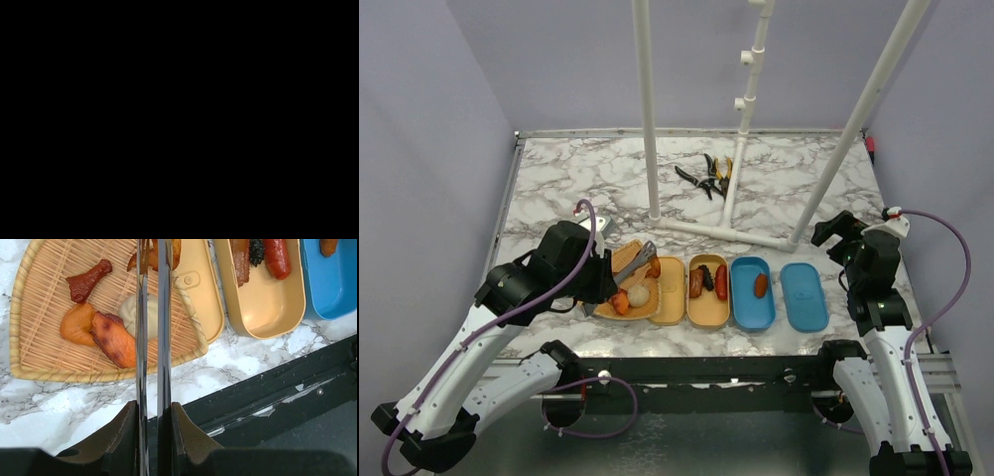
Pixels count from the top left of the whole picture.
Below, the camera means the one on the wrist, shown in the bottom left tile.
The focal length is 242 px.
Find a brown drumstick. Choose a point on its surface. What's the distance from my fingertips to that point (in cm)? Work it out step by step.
Where the fingertips would meet: pixel (154, 407), depth ≈ 14.9 cm
Brown drumstick: pixel (88, 280), depth ≈ 27.9 cm
Forward = object depth − fingertip depth = 27.9 − 14.9 = 13.0 cm
Right of the fingertips ≈ -8.3 cm
Down from the fingertips ≈ -13.0 cm
Straight-line distance = √(forward² + right² + down²) = √(13.0² + (-8.3)² + (-13.0)²) = 20.2 cm
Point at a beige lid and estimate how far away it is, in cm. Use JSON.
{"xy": [203, 299], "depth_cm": 33.6}
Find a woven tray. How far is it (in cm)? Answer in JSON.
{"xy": [41, 299], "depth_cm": 28.1}
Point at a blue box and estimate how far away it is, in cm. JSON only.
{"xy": [336, 281], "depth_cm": 38.5}
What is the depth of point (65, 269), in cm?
28.2
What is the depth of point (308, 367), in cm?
41.6
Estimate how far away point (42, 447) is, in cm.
33.4
